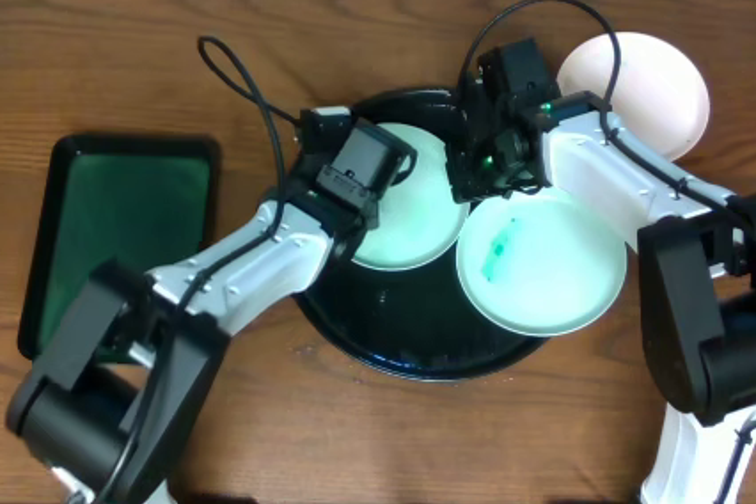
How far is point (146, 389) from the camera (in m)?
0.456
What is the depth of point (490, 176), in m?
0.838
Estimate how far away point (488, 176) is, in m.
0.841
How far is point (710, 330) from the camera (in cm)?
49.9
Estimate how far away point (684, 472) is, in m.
0.607
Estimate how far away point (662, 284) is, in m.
0.501
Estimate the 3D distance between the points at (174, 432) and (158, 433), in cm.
1.7
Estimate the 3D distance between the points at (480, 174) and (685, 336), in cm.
38.2
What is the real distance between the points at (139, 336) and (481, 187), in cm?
46.6
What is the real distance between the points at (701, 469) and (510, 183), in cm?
34.0
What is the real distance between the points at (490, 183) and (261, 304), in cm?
36.5
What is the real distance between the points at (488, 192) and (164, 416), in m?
0.502
